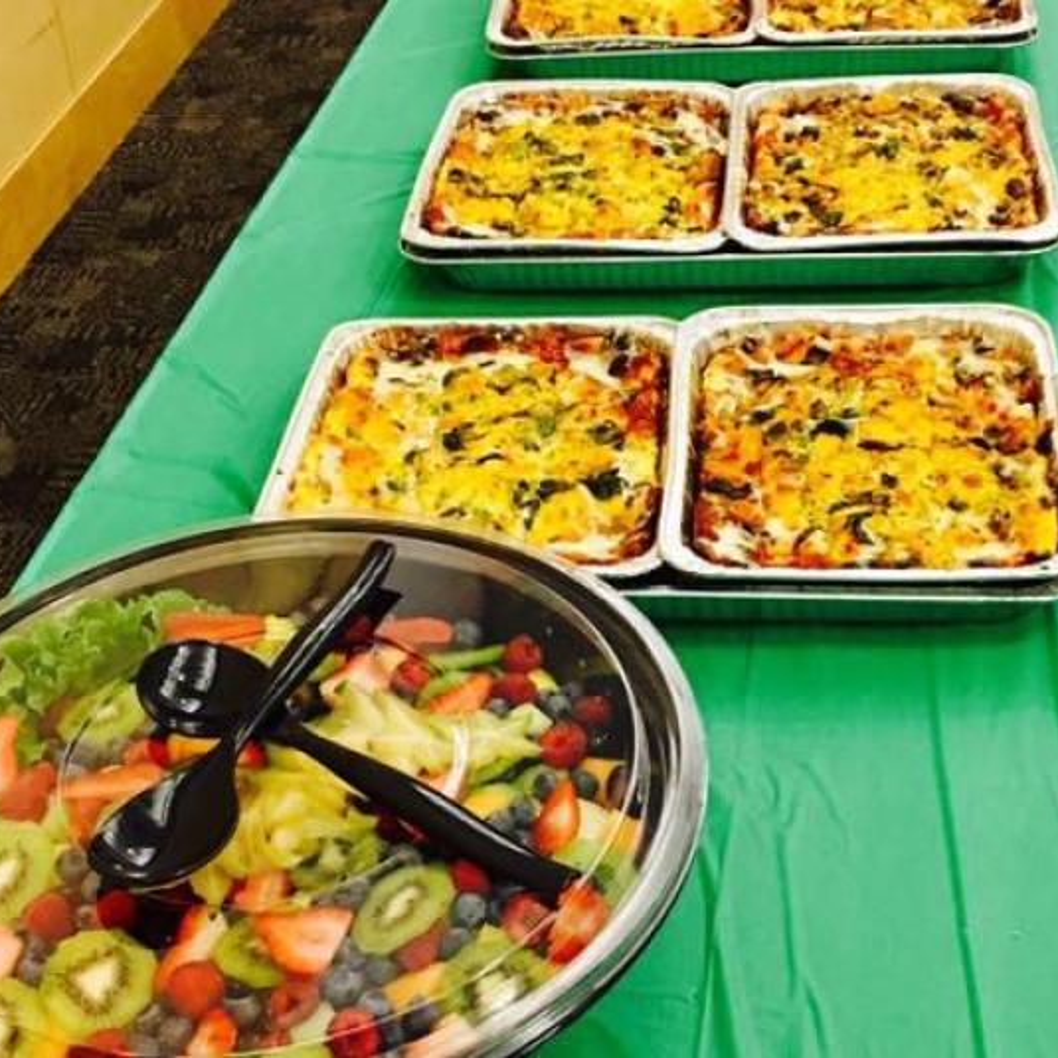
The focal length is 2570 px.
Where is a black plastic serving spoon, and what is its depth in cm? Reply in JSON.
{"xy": [214, 708], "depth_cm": 110.5}
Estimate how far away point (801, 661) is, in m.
1.290
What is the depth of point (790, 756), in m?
1.244
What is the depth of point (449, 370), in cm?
149.5
